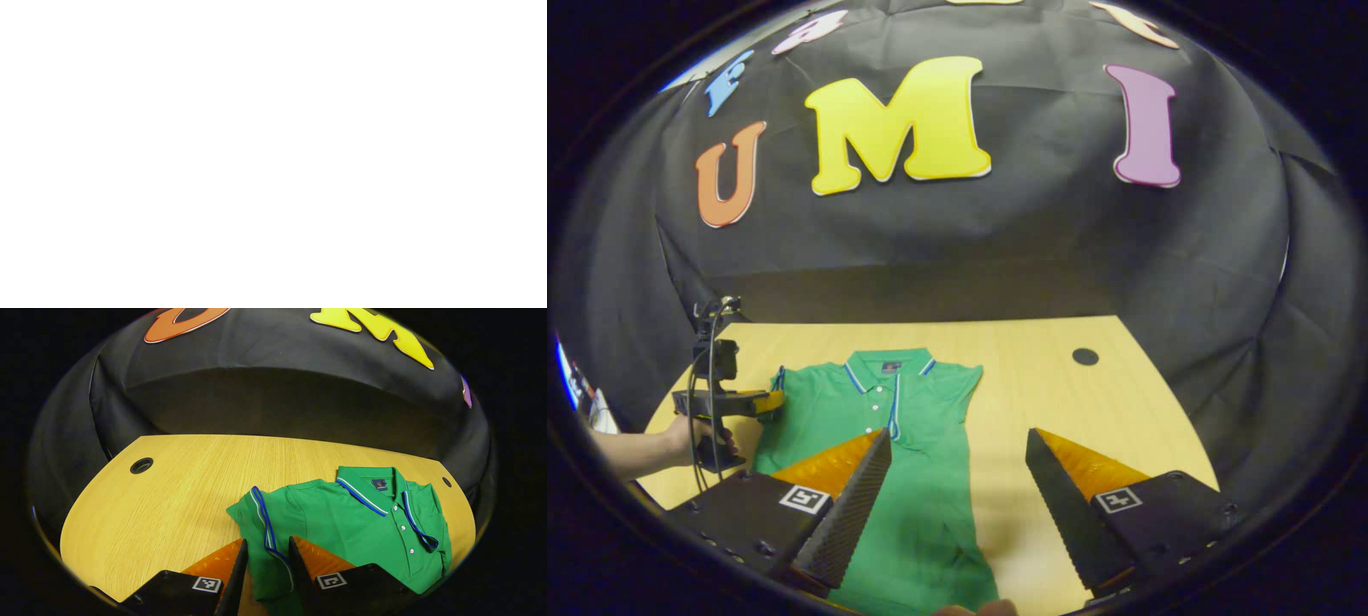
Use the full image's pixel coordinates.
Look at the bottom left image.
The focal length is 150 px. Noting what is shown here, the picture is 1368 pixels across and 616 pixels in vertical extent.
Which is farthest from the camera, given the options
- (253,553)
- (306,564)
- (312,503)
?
(312,503)

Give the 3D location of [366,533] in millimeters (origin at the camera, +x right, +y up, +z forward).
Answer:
(126, -108, 140)

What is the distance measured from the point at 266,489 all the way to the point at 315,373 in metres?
0.22

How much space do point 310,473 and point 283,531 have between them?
0.378 ft

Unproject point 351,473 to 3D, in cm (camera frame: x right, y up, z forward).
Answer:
(13.5, -2.2, 21.9)

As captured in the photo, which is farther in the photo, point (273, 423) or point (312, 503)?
point (273, 423)

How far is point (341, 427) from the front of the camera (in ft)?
0.87

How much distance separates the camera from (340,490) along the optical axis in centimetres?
19.7

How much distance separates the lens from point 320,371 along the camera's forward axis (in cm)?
18.0

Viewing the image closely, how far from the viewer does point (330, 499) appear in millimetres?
191

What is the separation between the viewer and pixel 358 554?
11.9cm

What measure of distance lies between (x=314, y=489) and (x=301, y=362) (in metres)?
0.23

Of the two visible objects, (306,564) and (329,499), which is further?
(329,499)

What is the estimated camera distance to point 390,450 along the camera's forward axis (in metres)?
0.29

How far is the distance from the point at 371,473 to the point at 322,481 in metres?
0.11

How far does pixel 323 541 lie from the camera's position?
0.463ft

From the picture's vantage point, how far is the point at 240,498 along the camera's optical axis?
184 millimetres
